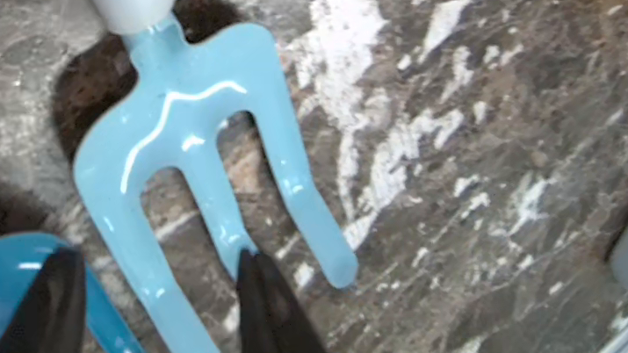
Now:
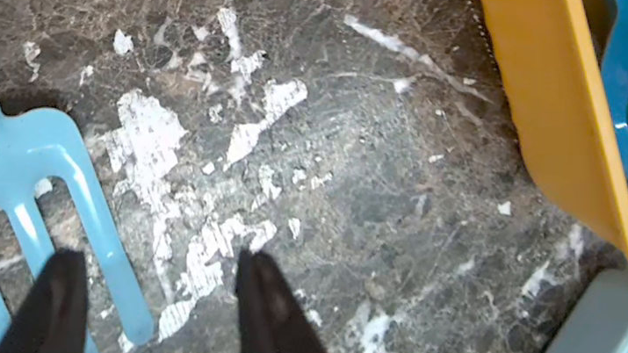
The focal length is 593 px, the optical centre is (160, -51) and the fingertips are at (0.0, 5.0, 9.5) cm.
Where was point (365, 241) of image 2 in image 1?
[539, 111]
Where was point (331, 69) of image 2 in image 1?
out of view
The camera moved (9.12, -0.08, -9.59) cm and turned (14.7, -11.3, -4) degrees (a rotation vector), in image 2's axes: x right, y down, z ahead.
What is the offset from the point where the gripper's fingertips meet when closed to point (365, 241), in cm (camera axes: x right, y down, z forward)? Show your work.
Same point in image 1: (539, 111)
Lens distortion: small
Corrected for the turn = (539, 111) rotated by (-14.7, 11.3, 4) degrees = (779, 383)
Shift in x = 779 - 365 = 414 px
Pixels from centre = 779 - 160 = 619 px
Depth = (focal length * move right - pixels from centre * move ahead) / shift = (593 * 9.12 - 619 * (-9.59)) / 414 = (5408.16 - (-5936.21)) / 414 = 11344.37 / 414 = 27.4 cm
Right of the camera: about 9.6 cm
Down from the camera: about 12.7 cm
Offset = (right, down, depth) - fingertips = (9.6, 12.7, 27.4) - (0.0, 5.0, 9.5) = (9.6, 7.7, 17.9) cm
Between the fingers? no
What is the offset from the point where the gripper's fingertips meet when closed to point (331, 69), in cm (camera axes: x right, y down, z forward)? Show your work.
Same point in image 1: out of view, so can't triangulate
Depth: about 26.5 cm
Right of the camera: about 7.7 cm
Down from the camera: about 5.0 cm
Offset = (right, down, depth) - fingertips = (7.7, 5.0, 26.5) - (0.0, 5.0, 9.5) = (7.7, 0.0, 17.0) cm
Between the fingers? no
